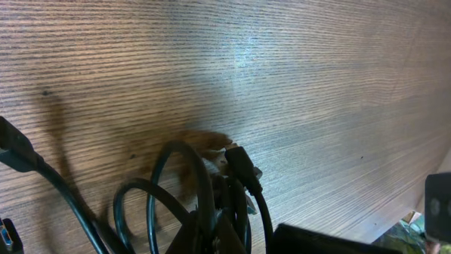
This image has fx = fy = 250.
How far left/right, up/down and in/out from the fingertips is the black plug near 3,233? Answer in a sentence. Relative to the jaws and in their own frame, the black plug near 3,233 is 0.104 metres left, 0.027 metres down and 0.018 metres forward.
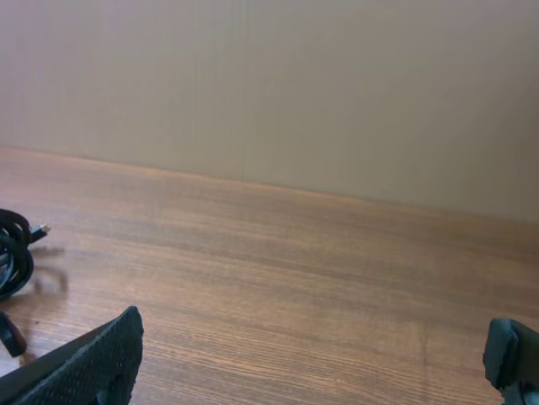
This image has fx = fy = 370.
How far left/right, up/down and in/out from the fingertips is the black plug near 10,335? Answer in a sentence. Relative to the jaws and in their own frame, the black plug near 10,335 is 0.244 metres left, 0.142 metres down and 0.140 metres forward.
